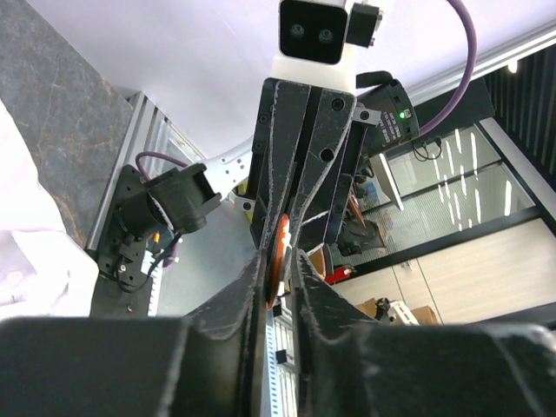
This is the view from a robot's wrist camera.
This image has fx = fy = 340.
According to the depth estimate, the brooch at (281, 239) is 15.2 centimetres from the camera.
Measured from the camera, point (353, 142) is 23.4 centimetres away.
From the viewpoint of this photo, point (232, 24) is 59.8 centimetres away.
